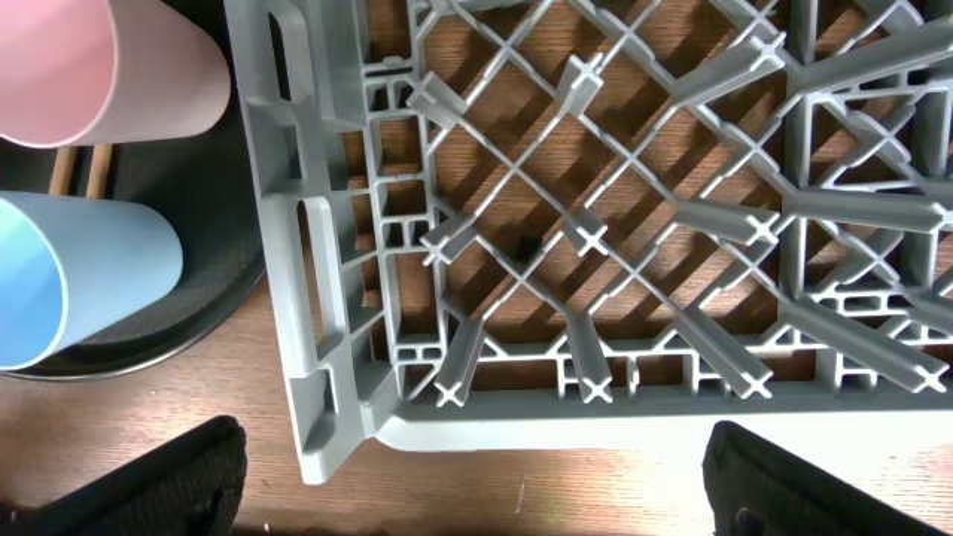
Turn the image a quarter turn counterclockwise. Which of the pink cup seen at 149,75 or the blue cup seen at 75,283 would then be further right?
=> the blue cup
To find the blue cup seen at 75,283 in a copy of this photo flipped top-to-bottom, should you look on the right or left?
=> left
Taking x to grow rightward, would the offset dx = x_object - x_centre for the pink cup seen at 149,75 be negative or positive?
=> negative
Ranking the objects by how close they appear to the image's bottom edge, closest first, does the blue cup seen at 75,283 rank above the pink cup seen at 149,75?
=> yes
